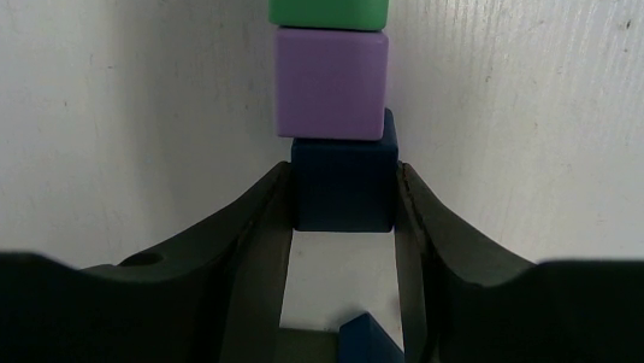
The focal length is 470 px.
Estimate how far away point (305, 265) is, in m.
0.182
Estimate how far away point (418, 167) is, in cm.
16.6
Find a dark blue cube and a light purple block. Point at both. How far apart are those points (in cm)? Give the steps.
Dark blue cube: pixel (344, 180), depth: about 13.3 cm
Light purple block: pixel (331, 71), depth: about 12.1 cm
Difference in the image plane: about 2.9 cm
Depth difference = 13.3 - 12.1 = 1.2 cm
Total distance = sqrt(difference in the image plane^2 + depth difference^2) = sqrt(2.9^2 + 1.2^2) = 3.1 cm
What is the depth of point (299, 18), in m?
0.116
